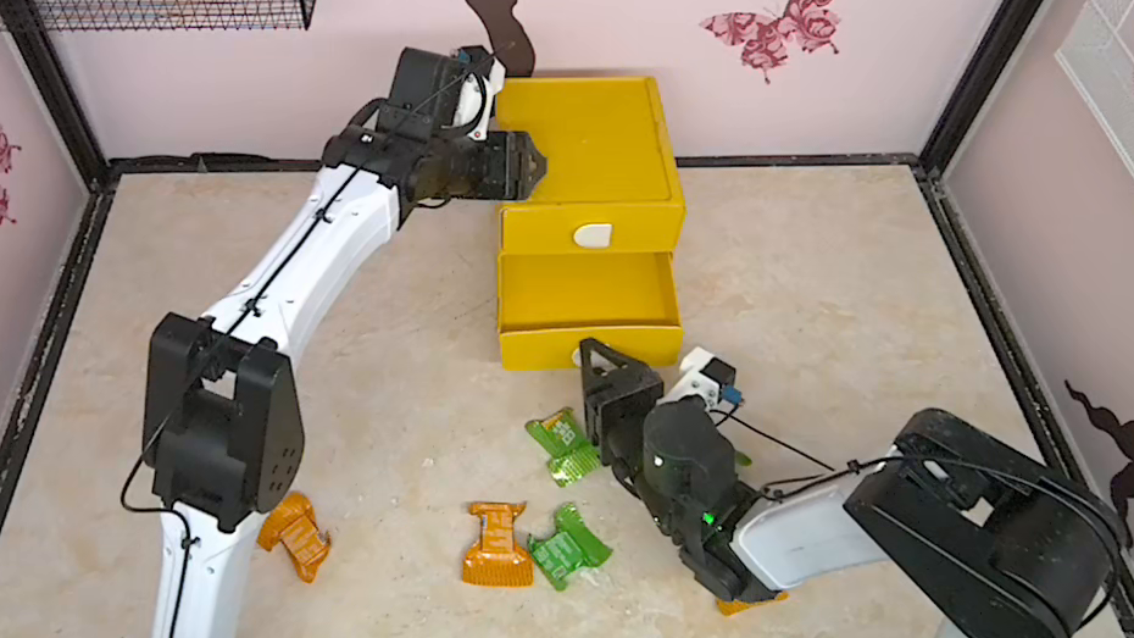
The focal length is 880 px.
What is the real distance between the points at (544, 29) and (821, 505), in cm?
72.2
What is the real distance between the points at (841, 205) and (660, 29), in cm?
34.5
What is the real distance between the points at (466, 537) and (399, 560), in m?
0.07
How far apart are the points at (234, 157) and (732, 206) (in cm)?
69.2
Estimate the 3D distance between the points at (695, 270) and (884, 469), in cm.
58.5
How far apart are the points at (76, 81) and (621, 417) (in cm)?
84.6
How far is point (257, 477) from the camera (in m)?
0.57
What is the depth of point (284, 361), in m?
0.55
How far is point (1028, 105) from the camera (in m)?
1.10
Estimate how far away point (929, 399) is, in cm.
100.1
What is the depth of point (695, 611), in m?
0.85
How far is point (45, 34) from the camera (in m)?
1.10
